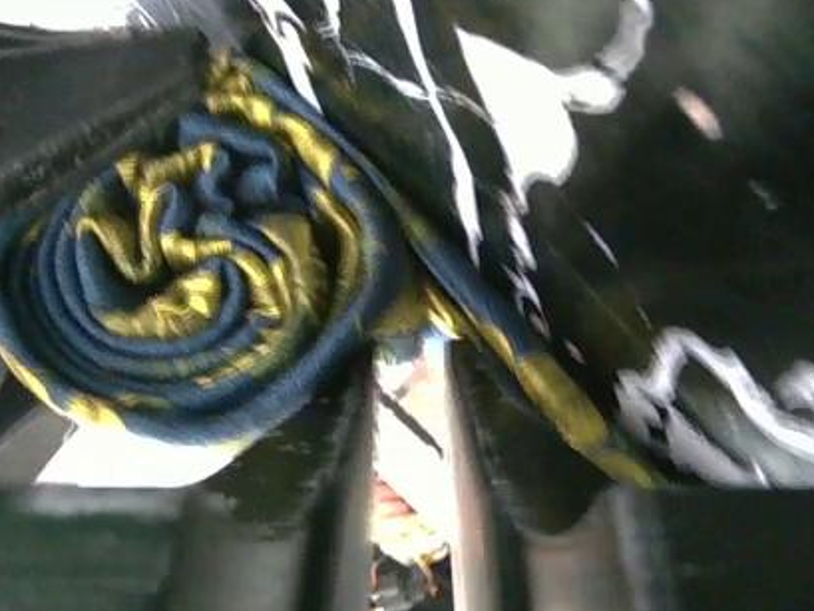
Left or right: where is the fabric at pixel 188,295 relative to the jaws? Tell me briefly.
My answer: left.

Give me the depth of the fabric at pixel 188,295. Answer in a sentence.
Its depth is about 4.7 in.

